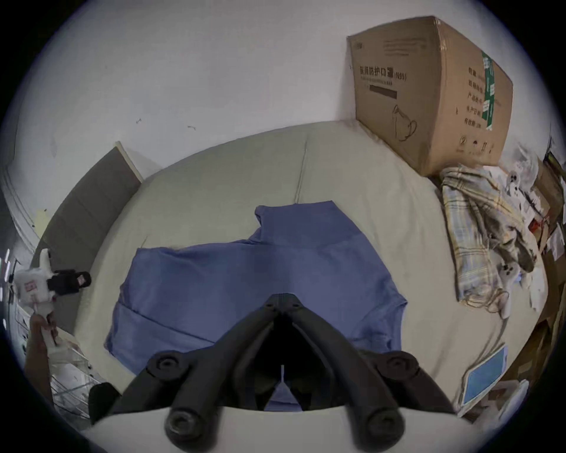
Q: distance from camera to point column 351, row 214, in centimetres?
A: 34.3 centimetres
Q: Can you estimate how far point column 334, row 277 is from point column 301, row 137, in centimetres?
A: 61.5 centimetres
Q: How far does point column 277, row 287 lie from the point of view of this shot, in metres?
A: 0.274 metres
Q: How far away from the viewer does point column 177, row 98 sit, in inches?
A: 24.2 inches
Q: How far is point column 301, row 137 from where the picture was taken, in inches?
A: 26.0 inches
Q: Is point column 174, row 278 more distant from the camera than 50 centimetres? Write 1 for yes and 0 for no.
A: 0
